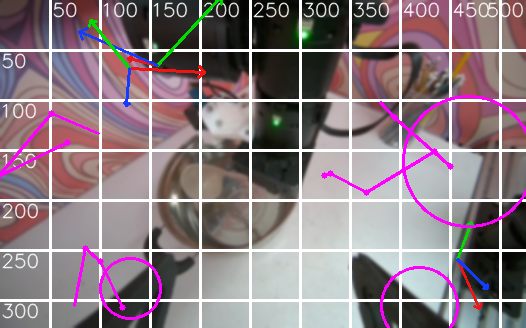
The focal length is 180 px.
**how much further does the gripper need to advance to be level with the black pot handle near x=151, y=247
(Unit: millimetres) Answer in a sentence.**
The fingertips would come level with the black pot handle near x=151, y=247 after a forward move of 123 mm.

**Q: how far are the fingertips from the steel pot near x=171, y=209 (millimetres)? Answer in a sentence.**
From the fingertips, the distance to the steel pot near x=171, y=209 comes to 275 mm.

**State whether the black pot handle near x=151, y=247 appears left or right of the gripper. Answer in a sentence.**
In the photo, the black pot handle near x=151, y=247 is found to the left of the gripper.

